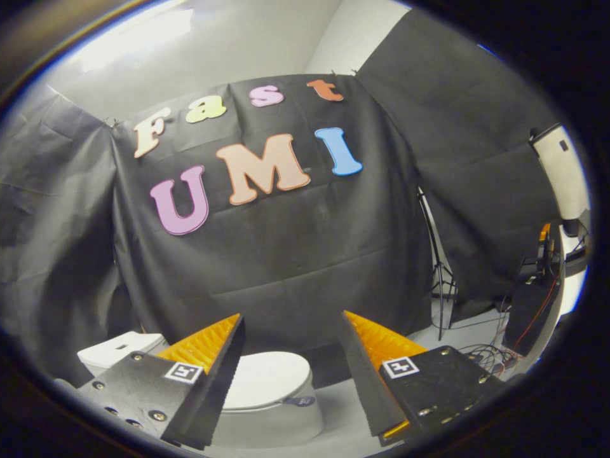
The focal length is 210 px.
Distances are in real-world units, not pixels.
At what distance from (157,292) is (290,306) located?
58.7cm

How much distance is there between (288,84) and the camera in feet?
3.26

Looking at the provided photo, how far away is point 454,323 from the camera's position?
685 millimetres

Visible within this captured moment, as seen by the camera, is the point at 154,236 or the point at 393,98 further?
the point at 393,98

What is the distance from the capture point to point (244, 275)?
0.75 m

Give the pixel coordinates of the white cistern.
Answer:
(119, 350)

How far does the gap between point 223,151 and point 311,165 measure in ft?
1.34

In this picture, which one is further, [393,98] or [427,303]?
[393,98]

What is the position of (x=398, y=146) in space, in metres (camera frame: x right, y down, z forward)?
(0.513, -0.514, 0.969)

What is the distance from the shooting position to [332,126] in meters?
0.94

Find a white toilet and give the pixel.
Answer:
[268, 407]

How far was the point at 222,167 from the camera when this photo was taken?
827mm

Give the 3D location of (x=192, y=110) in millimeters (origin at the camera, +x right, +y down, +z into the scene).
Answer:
(-638, -809, 893)

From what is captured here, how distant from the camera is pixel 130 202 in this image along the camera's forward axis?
2.501 ft

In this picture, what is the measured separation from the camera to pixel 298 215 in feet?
2.70

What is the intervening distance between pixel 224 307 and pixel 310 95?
132.8 cm

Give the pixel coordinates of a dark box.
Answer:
[528, 312]

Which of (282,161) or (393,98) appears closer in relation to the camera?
(282,161)

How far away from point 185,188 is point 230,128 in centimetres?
41.4

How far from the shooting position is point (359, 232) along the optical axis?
0.82 m

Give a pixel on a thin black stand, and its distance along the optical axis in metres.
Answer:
(440, 273), 0.839 metres
